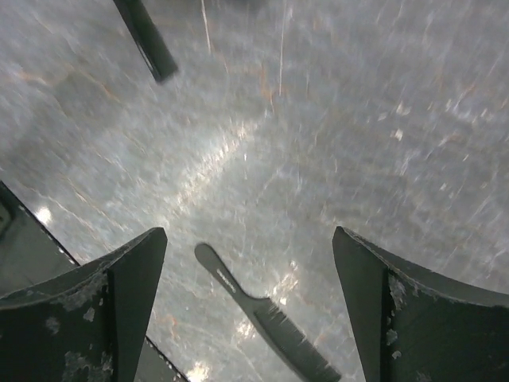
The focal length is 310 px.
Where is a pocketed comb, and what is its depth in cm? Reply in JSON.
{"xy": [276, 329], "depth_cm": 33.2}
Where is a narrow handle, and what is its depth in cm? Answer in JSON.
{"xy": [209, 259], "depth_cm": 34.2}
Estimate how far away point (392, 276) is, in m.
0.089
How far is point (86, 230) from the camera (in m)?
0.371
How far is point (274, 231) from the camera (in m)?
0.326
